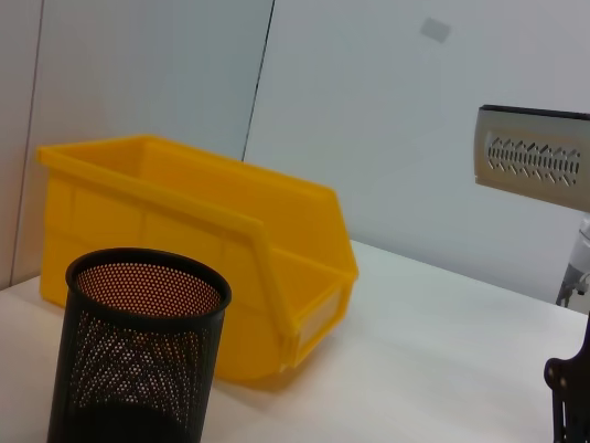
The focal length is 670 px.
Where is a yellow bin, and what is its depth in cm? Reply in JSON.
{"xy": [140, 186], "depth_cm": 44.3}
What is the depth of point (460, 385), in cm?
51.4
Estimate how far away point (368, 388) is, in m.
0.48
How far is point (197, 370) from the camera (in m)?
0.32
